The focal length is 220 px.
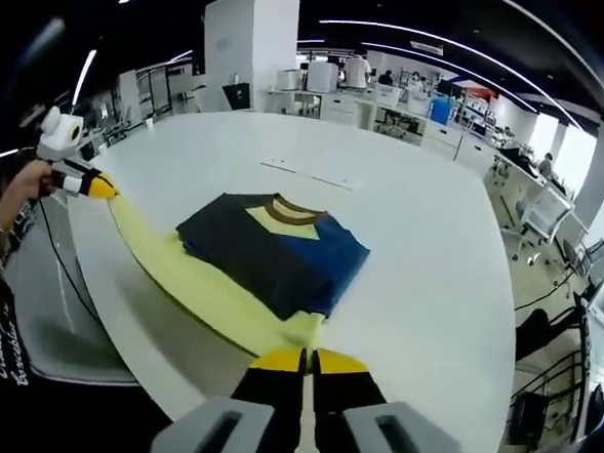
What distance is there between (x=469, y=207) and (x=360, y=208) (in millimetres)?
382

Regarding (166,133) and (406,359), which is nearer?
(406,359)

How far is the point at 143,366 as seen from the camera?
188 millimetres

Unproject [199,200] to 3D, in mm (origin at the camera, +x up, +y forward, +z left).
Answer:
(66, 469, 242)

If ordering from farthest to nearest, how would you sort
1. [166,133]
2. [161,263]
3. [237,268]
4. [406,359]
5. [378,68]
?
[378,68]
[166,133]
[237,268]
[406,359]
[161,263]

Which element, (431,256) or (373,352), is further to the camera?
(431,256)

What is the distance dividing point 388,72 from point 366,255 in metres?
6.579

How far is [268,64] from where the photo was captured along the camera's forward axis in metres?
2.180

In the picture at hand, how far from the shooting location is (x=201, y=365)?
207 mm

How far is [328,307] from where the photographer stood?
27.5 cm

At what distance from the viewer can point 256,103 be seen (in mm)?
2377

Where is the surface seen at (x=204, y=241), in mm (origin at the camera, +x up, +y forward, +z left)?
(-24, 358, 174)

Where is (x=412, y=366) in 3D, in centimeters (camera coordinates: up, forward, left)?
(-17.9, 21.0, -14.6)

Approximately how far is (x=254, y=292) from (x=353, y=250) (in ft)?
0.573

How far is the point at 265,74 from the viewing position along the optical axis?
7.343 ft

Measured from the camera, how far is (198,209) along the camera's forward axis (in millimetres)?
443

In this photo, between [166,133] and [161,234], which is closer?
[161,234]

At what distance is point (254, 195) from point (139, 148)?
0.960m

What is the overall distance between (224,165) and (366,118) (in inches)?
96.13

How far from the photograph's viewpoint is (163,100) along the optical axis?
168.44 inches

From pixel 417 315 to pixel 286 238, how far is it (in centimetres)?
25.0

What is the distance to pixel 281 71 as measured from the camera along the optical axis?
2.066m

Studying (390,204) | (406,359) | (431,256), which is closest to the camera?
(406,359)
